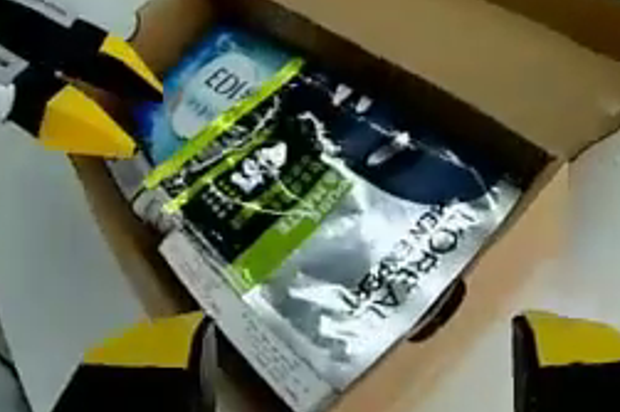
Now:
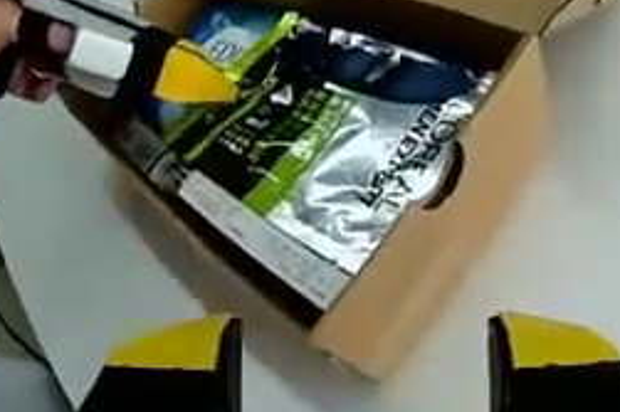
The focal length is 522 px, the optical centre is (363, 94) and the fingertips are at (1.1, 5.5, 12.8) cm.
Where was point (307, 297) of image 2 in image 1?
[282, 397]
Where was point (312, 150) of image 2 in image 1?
[300, 231]
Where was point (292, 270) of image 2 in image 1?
[269, 364]
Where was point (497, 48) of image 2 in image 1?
[521, 160]
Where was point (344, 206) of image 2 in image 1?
[328, 304]
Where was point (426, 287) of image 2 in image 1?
[405, 400]
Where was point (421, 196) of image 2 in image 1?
[408, 325]
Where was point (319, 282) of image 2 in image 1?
[295, 383]
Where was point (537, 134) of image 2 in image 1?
[544, 247]
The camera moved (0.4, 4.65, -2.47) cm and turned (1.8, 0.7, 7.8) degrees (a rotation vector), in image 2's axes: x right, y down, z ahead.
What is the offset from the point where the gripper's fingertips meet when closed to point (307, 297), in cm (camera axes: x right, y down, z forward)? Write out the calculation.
Match in image 1: (282, 397)
Lens distortion: too large to triangulate
Estimated depth ≈ 20.0 cm
Right of the camera ≈ -2.3 cm
Down from the camera ≈ 8.3 cm
From the fingertips = (right, down, depth) − fingertips = (-2.3, 8.3, 20.0) − (1.1, 5.5, 12.8) = (-3.4, 2.8, 7.2) cm
Would closing now pinch that exact spot? no
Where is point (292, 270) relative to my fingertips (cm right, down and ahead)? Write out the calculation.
Match in image 1: (269, 364)
Lens distortion: too large to triangulate
Estimated depth ≈ 21.1 cm
Right of the camera ≈ -3.0 cm
Down from the camera ≈ 7.5 cm
From the fingertips = (right, down, depth) − fingertips = (-3.0, 7.5, 21.1) − (1.1, 5.5, 12.8) = (-4.1, 2.0, 8.3) cm
Would closing now pinch that exact spot? no
